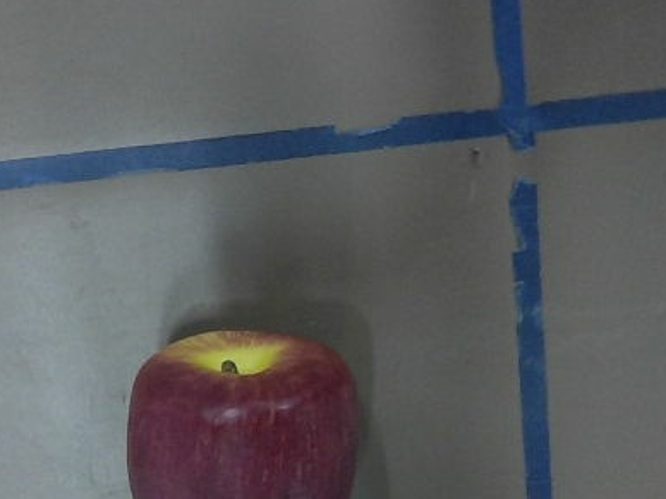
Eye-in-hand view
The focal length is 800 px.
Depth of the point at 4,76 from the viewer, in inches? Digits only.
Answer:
10.7
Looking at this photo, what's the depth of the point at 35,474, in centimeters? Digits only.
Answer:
29.1
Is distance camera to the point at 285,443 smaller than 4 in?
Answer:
no
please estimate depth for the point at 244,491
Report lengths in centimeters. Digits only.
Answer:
22.3
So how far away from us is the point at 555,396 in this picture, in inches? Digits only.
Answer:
11.9
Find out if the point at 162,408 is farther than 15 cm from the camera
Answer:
yes
